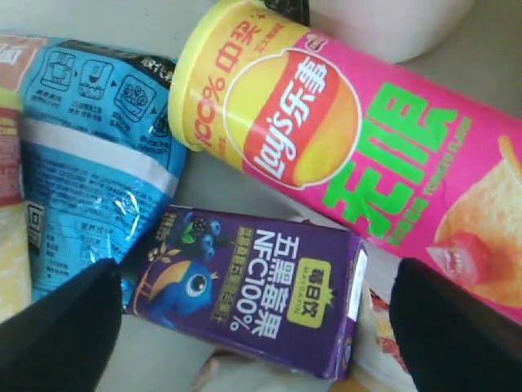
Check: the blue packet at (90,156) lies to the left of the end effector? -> yes
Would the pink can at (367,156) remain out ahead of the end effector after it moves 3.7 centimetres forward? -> no
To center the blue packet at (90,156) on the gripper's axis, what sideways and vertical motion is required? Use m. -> left 0.070 metres, up 0.021 metres
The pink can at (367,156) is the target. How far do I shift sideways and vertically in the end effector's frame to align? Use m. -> right 0.036 metres, up 0.033 metres
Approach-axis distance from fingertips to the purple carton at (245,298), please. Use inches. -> 0.8 inches
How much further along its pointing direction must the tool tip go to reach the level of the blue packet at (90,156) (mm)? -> 63 millimetres
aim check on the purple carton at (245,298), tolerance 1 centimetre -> no
